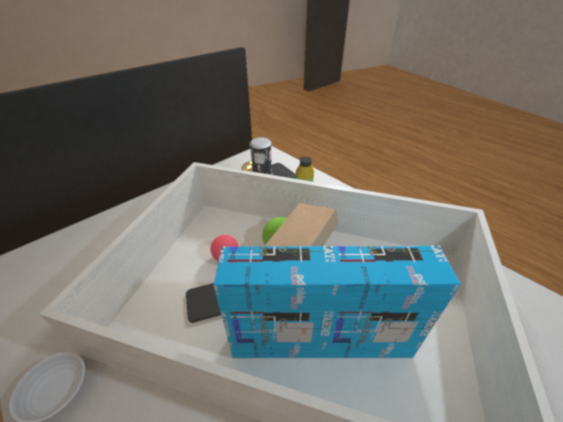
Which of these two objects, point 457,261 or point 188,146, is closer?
point 457,261

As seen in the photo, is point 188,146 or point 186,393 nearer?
point 186,393

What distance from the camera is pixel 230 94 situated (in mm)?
923

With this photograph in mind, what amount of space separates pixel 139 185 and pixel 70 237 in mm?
245

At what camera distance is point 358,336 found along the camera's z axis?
40.7cm

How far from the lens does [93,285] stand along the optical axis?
449mm

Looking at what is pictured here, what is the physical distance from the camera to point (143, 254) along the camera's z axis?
1.801ft

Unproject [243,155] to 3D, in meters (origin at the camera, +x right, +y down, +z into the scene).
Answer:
(-0.123, -0.180, 0.941)

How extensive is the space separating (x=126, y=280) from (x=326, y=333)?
358mm

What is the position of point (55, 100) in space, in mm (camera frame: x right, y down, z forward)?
(-487, -238, 631)

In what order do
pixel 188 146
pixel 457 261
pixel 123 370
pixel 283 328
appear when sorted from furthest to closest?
pixel 188 146 > pixel 457 261 > pixel 123 370 > pixel 283 328

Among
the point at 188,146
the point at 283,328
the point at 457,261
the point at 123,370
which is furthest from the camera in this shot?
the point at 188,146

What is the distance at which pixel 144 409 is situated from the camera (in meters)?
0.405

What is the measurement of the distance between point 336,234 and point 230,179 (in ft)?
0.887

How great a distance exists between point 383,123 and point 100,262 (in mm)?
2697

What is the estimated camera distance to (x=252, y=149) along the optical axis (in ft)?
2.344

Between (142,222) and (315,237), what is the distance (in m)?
0.311

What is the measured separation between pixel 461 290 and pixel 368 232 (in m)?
0.201

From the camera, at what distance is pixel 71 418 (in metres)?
0.397

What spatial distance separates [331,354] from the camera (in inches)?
17.48

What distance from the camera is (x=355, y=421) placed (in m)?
0.292

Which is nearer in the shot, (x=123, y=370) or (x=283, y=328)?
(x=283, y=328)

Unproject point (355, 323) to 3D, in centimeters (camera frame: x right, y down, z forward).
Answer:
(9.7, 14.7, 38.4)
